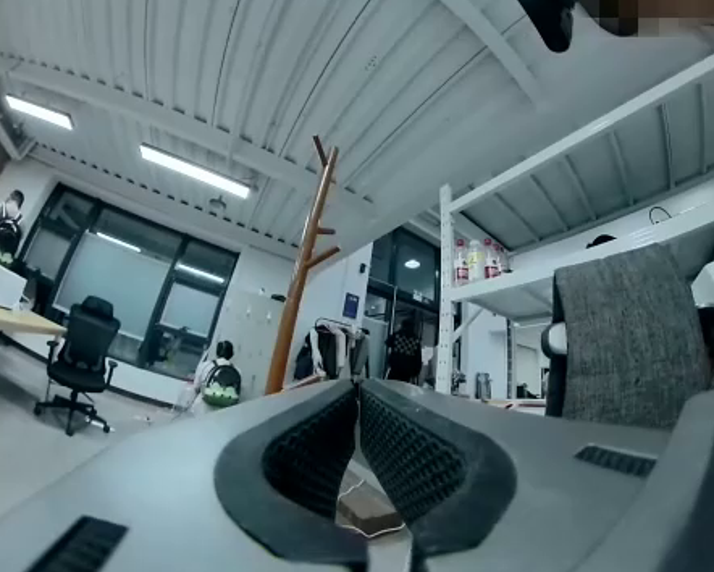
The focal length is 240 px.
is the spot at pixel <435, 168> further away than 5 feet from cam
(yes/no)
Yes
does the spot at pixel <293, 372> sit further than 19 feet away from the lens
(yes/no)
No
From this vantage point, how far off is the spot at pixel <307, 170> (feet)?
About 7.5 feet
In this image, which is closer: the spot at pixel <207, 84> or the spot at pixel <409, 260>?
The spot at pixel <207, 84>
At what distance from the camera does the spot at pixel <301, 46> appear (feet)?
About 3.8 feet
